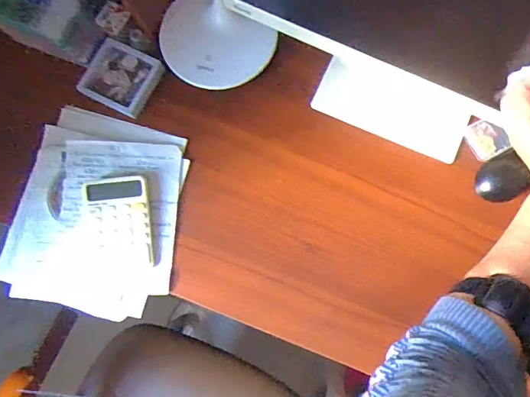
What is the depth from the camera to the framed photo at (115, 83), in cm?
61.7
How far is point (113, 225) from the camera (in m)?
0.572
